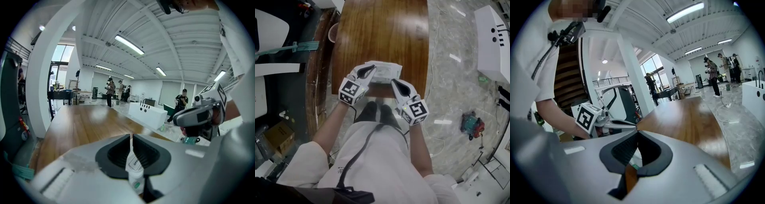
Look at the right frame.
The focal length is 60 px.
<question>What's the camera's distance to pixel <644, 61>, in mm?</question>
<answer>6389</answer>
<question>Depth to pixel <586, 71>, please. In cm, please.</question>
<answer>75.0</answer>
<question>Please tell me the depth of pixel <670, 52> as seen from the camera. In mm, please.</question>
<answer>2879</answer>
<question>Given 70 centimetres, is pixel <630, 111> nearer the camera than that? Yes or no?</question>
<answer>no</answer>
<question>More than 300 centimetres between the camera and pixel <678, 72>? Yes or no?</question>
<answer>yes</answer>
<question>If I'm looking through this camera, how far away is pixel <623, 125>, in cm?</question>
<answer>17.5</answer>
